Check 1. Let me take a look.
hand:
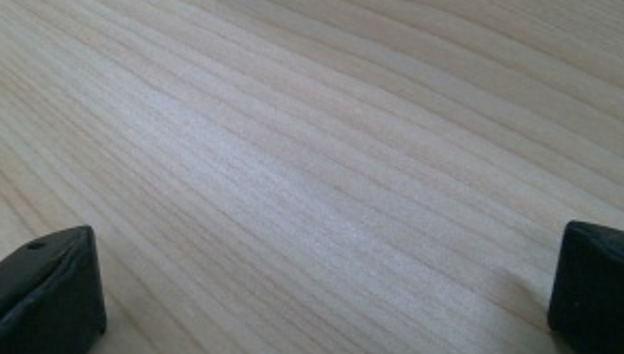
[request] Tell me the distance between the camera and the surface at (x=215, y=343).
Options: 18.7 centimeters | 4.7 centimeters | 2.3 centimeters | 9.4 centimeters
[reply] 9.4 centimeters
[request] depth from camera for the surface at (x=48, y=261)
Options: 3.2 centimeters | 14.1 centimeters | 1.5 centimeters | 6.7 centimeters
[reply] 6.7 centimeters
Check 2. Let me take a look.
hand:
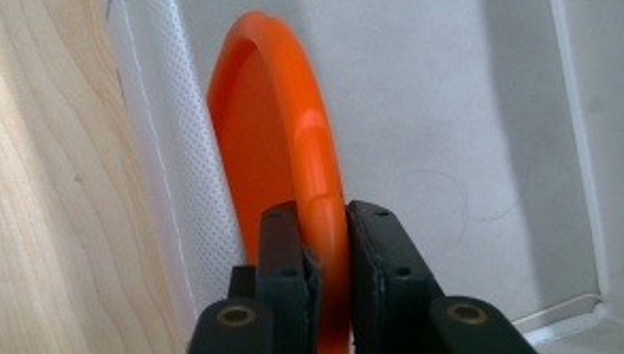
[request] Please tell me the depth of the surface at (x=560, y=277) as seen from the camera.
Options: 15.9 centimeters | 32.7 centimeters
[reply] 32.7 centimeters
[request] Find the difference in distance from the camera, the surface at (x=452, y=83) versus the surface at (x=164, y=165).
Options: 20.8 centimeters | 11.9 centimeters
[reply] 20.8 centimeters
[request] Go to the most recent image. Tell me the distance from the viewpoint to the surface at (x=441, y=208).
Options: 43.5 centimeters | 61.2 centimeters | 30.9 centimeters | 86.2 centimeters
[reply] 30.9 centimeters
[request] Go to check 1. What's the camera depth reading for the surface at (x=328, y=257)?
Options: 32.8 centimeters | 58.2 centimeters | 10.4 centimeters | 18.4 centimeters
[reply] 10.4 centimeters
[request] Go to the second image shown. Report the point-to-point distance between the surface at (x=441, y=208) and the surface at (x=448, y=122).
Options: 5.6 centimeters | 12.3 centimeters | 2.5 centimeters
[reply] 5.6 centimeters
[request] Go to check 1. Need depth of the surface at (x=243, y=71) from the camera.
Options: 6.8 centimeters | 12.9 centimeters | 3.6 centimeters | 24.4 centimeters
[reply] 12.9 centimeters
